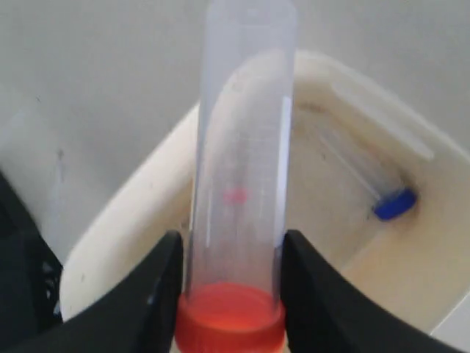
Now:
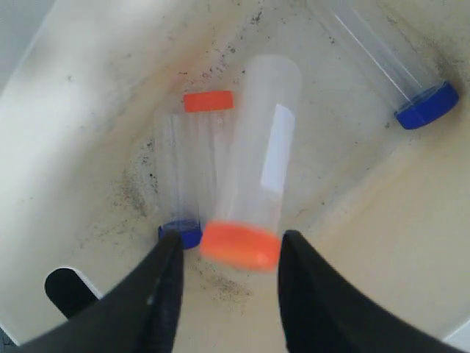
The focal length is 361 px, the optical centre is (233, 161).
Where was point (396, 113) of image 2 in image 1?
[373, 208]
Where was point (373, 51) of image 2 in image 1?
[353, 164]
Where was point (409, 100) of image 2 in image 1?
[381, 198]
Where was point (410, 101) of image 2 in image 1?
[382, 199]
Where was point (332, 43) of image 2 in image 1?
[323, 157]
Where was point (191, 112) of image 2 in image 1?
hidden
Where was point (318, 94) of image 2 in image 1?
[315, 193]
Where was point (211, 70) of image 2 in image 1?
hidden
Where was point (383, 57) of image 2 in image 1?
[360, 169]
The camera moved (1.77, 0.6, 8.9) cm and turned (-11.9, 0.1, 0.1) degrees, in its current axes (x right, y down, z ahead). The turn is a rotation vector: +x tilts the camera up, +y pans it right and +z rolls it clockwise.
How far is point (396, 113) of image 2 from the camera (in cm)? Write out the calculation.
Match in image 1: (373, 208)
Lens distortion: small
Corrected for the turn = (373, 208) rotated by (11.9, -0.1, -0.1) degrees = (372, 132)
Shift in x = 372 − 396 = -24 px
Pixels from centre = 372 − 233 = 139 px
Depth = (focal length × move right − pixels from centre × move ahead) ÷ shift = (361 × 1.77 − 139 × 8.9) ÷ (-24) = (638.97 − 1237.1) ÷ (-24) = -598.13 ÷ (-24) = 24.9 cm
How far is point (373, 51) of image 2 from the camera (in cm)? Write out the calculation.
Match in image 1: (353, 164)
Lens distortion: small
Corrected for the turn = (353, 164) rotated by (11.9, -0.1, -0.1) degrees = (355, 88)
Shift in y = 88 − 51 = 37 px
Pixels from centre = 88 − 161 = -73 px
Depth = (focal length × move down − pixels from centre × move ahead) ÷ shift = (361 × 0.6 − (-73) × 8.9) ÷ 37 = (216.6 − (-649.7)) ÷ 37 = 866.3 ÷ 37 = 23.4 cm
